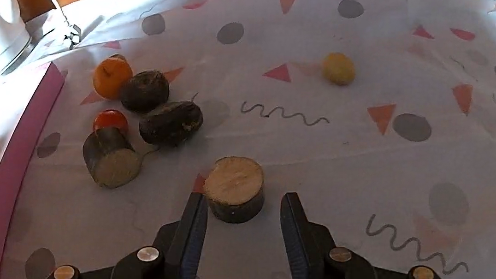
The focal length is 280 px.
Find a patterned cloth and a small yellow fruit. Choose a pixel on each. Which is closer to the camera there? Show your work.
Patterned cloth: pixel (434, 172), depth ≈ 15.5 cm
Small yellow fruit: pixel (338, 68), depth ≈ 21.8 cm
Depths: 15.5 < 21.8
Closer: patterned cloth
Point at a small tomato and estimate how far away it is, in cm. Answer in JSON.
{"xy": [110, 120], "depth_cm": 20.5}
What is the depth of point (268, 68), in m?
0.254
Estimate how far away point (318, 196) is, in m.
0.162
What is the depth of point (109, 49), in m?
0.316
